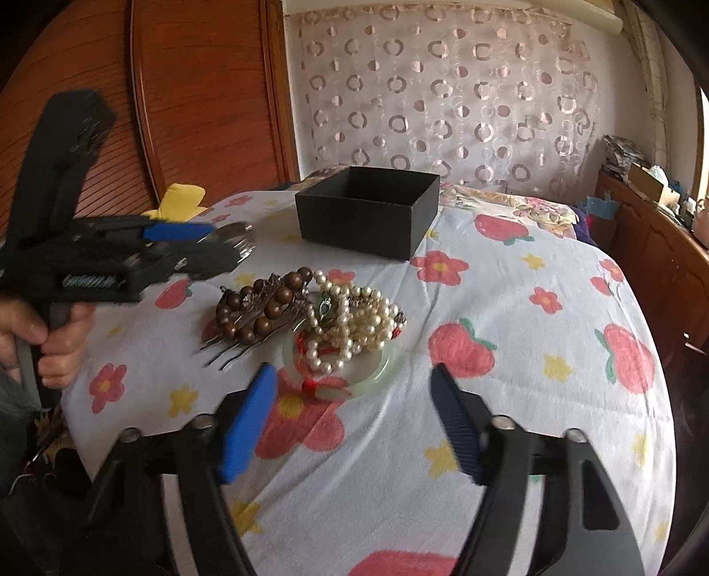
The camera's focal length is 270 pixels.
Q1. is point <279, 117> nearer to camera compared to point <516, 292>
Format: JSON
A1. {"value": false}

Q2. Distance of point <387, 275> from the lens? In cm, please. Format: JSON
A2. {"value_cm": 24.2}

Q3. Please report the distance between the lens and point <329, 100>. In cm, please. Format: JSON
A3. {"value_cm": 172.8}

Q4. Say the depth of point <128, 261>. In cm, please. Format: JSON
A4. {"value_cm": 8.7}

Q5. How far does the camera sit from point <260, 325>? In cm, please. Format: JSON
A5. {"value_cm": 18.8}

